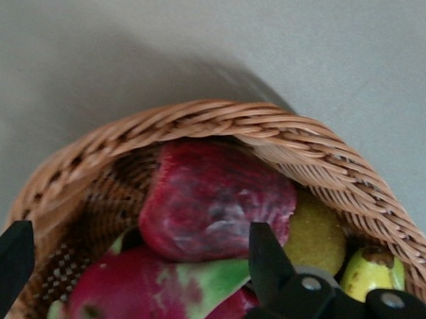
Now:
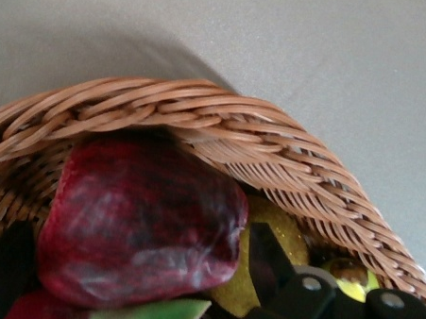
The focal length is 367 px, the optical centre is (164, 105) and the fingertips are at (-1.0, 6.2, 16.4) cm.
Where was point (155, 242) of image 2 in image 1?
[228, 216]
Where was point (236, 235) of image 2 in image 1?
[286, 217]
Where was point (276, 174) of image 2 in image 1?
[319, 174]
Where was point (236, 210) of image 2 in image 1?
[287, 199]
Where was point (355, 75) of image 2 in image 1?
[394, 95]
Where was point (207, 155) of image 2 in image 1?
[264, 156]
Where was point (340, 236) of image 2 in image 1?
[372, 228]
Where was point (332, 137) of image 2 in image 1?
[371, 146]
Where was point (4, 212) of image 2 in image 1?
[106, 191]
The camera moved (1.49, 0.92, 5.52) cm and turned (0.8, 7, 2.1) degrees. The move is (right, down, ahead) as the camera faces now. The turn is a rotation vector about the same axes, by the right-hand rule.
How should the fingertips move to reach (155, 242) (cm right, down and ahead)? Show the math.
In image 1: (228, 216)
Lens distortion: small
With the camera's turn undone = (228, 216) rotated by (-0.8, -7, -2.1) degrees = (187, 218)
Disparity in x = 187 - 155 = 32 px
Pixels from centre = 187 - 164 = 23 px
Depth = (focal length * move right - pixels from centre * move ahead) / disparity = (367 * 1.49 - 23 * 5.52) / 32 = (546.83 - 126.96) / 32 = 419.87 / 32 = 13.1 cm
Right of the camera = (x - centre x) * depth / focal length = (155 - 164) * 13.1 / 367 = -0.3 cm
Down from the camera = (y - centre y) * depth / focal length = (242 - 105) * 13.1 / 367 = 4.9 cm
From the fingertips = (right, down, depth) - fingertips = (-0.3, 4.9, 13.1) - (-1.0, 6.2, 16.4) = (0.7, -1.3, -3.3) cm
Between the fingers? maybe
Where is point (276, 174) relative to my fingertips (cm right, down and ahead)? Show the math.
In image 1: (319, 174)
Lens distortion: small
With the camera's turn undone = (319, 174) rotated by (-0.8, -7, -2.1) degrees = (271, 172)
Disparity in x = 271 - 276 = -5 px, too small to triangulate
Depth: about 16.7 cm
Right of the camera = (x - centre x) * depth / focal length = (276 - 164) * 16.7 / 367 = 5.1 cm
Down from the camera = (y - centre y) * depth / focal length = (174 - 105) * 16.7 / 367 = 3.1 cm
From the fingertips = (right, down, depth) - fingertips = (5.1, 3.1, 16.7) - (-1.0, 6.2, 16.4) = (6.1, -3.1, 0.3) cm
Between the fingers? no
